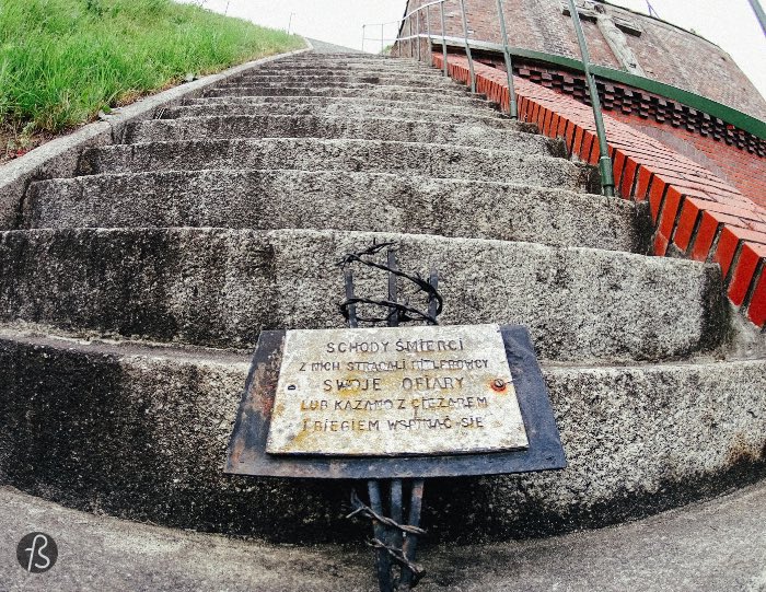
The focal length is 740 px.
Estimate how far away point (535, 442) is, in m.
1.11
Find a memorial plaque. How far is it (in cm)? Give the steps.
Pixel: (395, 393)
Edges: (275, 397), (515, 391)
Apparent span = √((515 − 275)² + (397 − 391)²) = 240 px
Physical span ≈ 37.2 cm
Distance from the camera = focal length × physical span / apparent span = 740 × 37.2 / 240 = 114.7 cm
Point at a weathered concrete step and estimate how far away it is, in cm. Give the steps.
Pixel: (336, 205)
Edges: (30, 196), (642, 218)
Apparent span = √((642 − 30)² + (218 − 196)²) = 612 px
Physical span ≈ 159.5 cm
Distance from the camera = focal length × physical span / apparent span = 740 × 159.5 / 612 = 192.9 cm
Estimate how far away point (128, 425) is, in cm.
133.1
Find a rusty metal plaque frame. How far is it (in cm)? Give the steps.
Pixel: (394, 466)
Edges: (233, 433), (555, 424)
Apparent span = √((555 − 233)² + (433 − 424)²) = 322 px
Physical span ≈ 48.3 cm
Distance from the camera = focal length × physical span / apparent span = 740 × 48.3 / 322 = 111.0 cm
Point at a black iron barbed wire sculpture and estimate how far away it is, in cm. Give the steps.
Pixel: (392, 526)
Edges: (385, 244), (395, 589)
Apparent span = √((395 − 385)² + (589 − 244)²) = 345 px
Physical span ≈ 49.9 cm
Distance from the camera = focal length × physical span / apparent span = 740 × 49.9 / 345 = 107.0 cm
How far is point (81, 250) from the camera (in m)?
1.60
